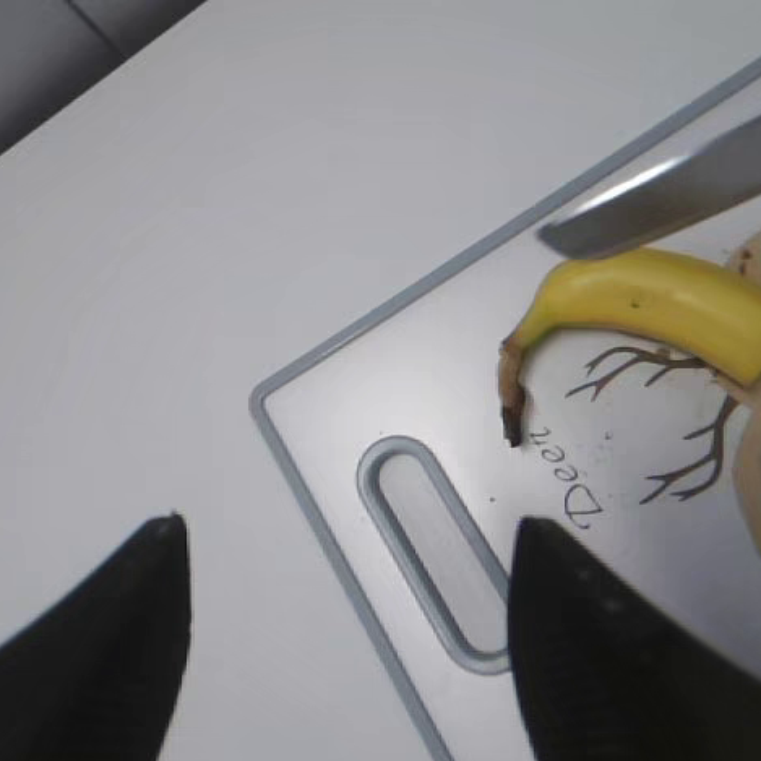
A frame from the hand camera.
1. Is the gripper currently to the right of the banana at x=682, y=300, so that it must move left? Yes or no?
no
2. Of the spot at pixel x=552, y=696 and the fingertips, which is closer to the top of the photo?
the fingertips
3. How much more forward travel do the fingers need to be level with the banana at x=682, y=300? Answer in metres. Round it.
0.20 m
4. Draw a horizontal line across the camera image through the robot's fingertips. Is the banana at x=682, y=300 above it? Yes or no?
yes
